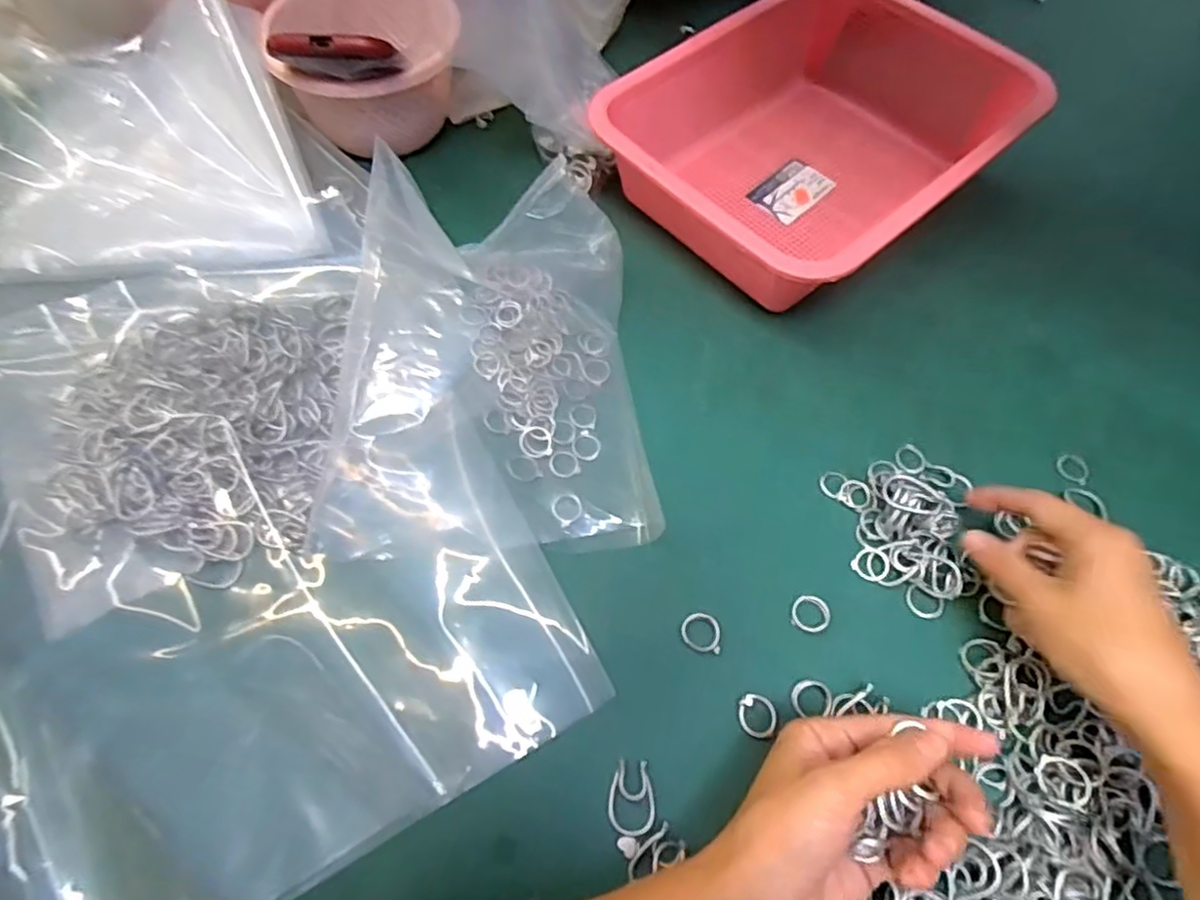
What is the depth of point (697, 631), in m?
0.366
